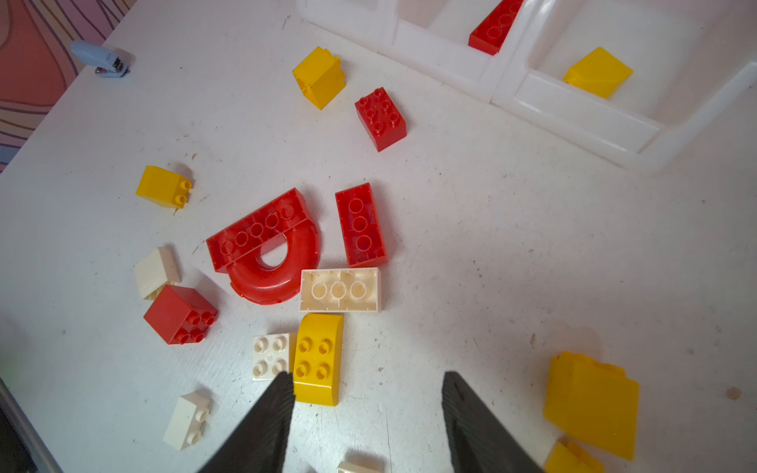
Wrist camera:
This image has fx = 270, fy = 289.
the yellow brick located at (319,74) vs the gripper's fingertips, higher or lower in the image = Higher.
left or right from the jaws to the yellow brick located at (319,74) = Left.
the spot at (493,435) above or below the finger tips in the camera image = Below.
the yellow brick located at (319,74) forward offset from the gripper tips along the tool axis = 0.246 metres.
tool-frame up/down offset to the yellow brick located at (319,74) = 0.105 metres up.
